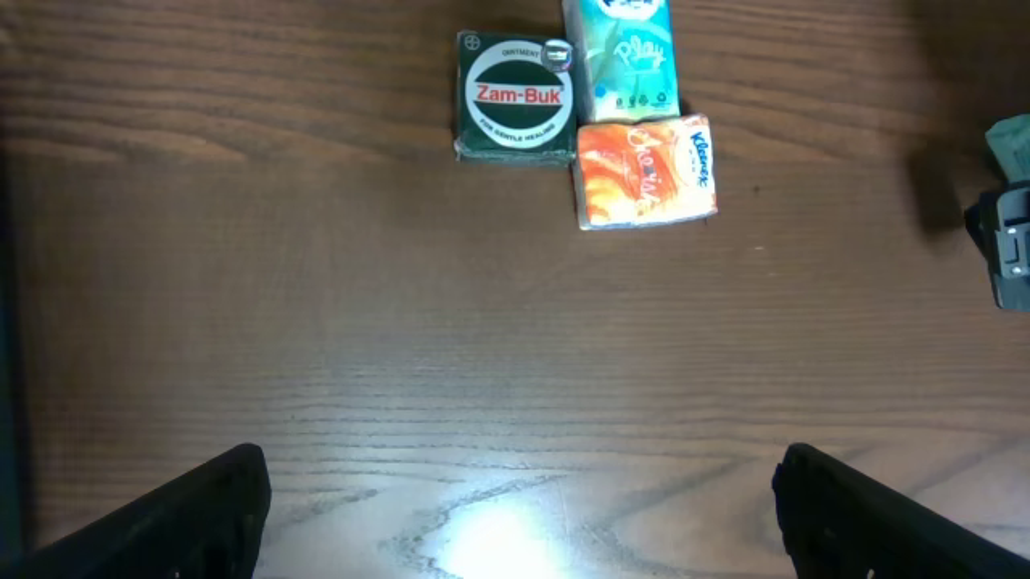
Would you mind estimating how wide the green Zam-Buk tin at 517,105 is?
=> 2.3in
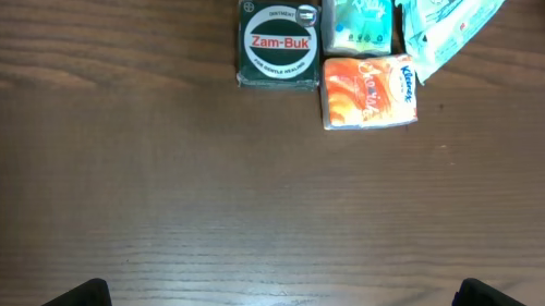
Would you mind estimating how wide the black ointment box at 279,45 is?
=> 2.4in
